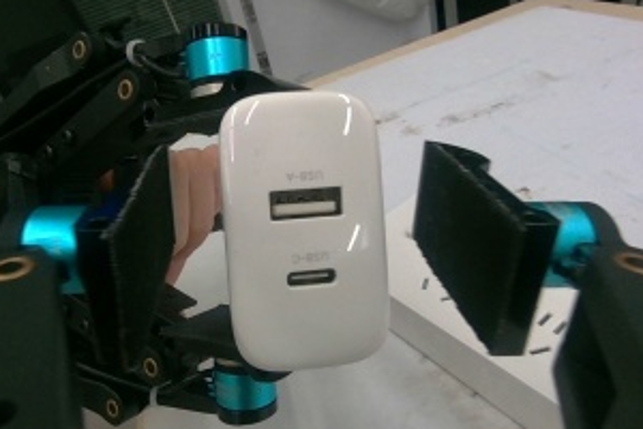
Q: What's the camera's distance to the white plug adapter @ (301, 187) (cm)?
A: Approximately 8.7 cm.
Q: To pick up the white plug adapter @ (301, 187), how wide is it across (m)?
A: Approximately 0.029 m.
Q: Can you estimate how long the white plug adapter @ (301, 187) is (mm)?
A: Approximately 51 mm.
